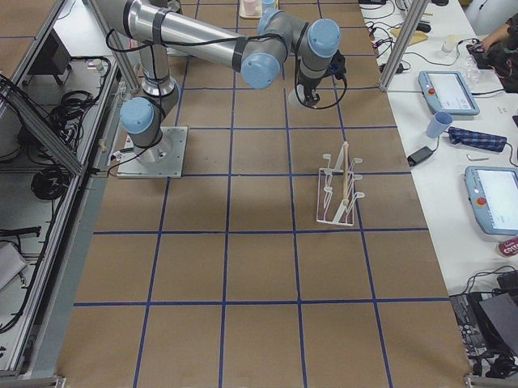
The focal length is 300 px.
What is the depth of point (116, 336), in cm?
90.2
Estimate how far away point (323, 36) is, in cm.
67.3
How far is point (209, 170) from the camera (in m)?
1.196
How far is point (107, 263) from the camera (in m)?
1.010
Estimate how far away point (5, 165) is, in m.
1.984
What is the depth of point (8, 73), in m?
1.437
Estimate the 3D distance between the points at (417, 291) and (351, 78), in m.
0.999
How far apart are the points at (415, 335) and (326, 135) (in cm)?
79.4
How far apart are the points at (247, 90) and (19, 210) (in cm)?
160.2
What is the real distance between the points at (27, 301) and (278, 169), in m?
1.506
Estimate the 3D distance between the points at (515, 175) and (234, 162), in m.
1.147
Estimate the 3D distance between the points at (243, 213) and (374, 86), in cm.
89.7
